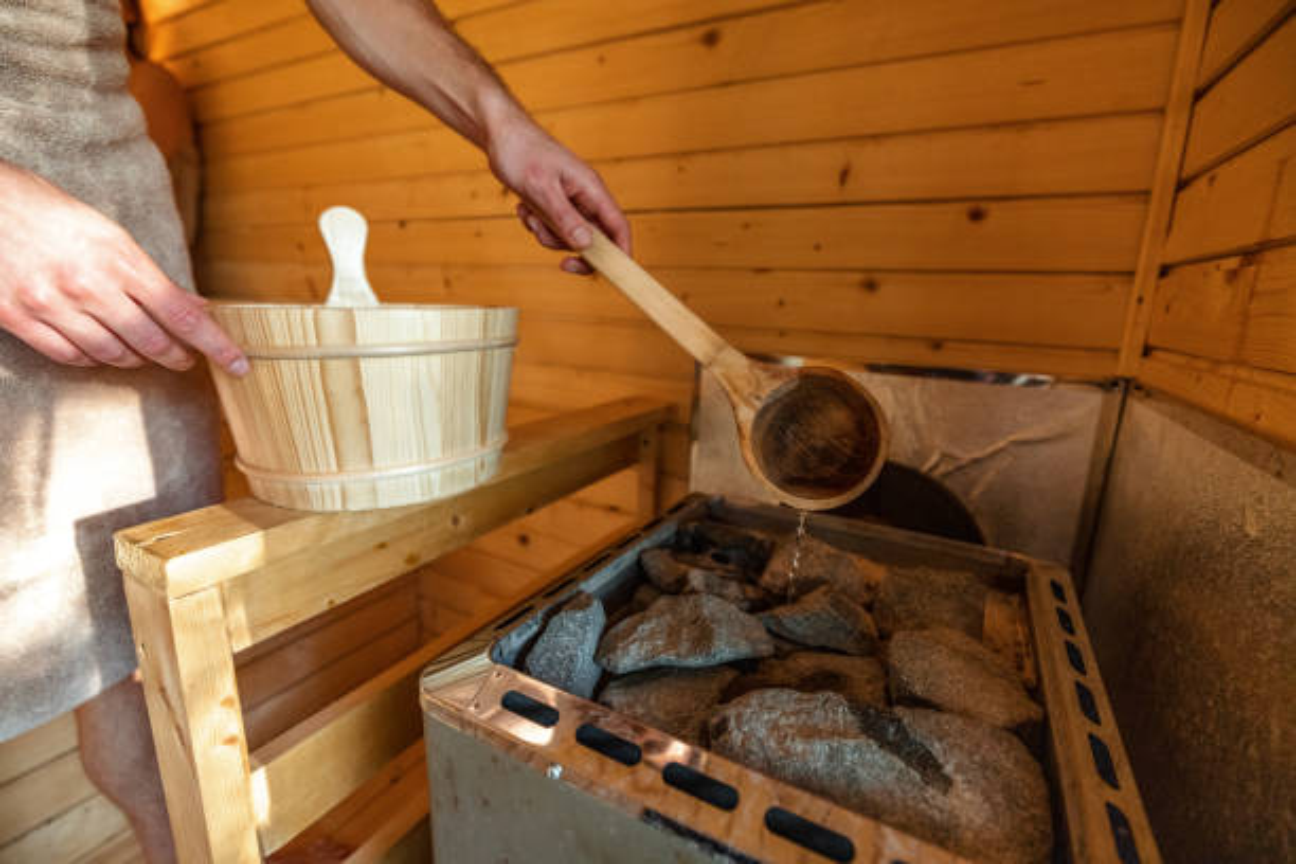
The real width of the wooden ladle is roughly 0.099 metres.
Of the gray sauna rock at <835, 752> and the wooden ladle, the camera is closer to the gray sauna rock.
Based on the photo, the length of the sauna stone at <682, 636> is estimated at 0.125 metres.
